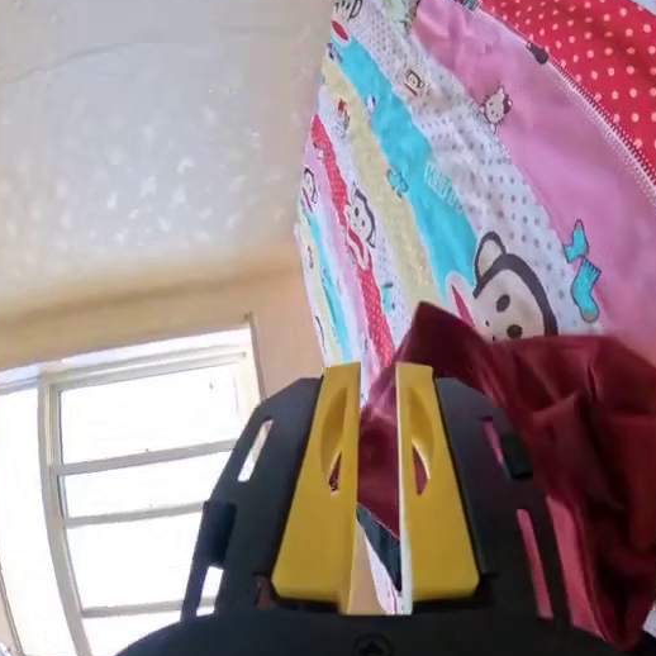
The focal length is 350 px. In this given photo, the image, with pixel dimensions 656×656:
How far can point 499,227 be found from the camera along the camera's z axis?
1.208ft

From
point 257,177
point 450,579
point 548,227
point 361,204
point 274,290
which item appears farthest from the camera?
point 274,290

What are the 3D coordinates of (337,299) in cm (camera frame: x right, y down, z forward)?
(2.9, -9.0, 111.1)

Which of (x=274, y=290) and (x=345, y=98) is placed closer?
(x=345, y=98)

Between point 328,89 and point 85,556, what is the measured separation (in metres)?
2.415

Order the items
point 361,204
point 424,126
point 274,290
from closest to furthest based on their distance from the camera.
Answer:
1. point 424,126
2. point 361,204
3. point 274,290

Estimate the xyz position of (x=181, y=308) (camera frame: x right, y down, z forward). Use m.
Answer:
(-0.801, -0.122, 1.870)

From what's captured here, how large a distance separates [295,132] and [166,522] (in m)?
1.899

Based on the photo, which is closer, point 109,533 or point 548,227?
point 548,227

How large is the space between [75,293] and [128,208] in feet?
2.389

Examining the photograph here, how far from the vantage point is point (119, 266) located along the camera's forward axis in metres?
1.624

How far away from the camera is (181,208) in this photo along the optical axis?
140.8 cm

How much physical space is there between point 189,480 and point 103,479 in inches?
21.10

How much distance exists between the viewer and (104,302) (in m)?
1.833

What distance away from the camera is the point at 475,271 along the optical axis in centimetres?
41.8

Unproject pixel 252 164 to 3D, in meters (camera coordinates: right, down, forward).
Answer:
(-0.295, -0.631, 1.290)

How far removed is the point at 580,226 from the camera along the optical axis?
0.255 metres

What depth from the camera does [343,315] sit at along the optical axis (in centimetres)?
106.2

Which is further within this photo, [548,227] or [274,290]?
[274,290]

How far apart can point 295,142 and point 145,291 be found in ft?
3.912

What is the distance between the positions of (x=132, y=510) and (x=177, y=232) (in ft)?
4.708

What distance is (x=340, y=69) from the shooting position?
2.659ft

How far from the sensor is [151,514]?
1.582 m
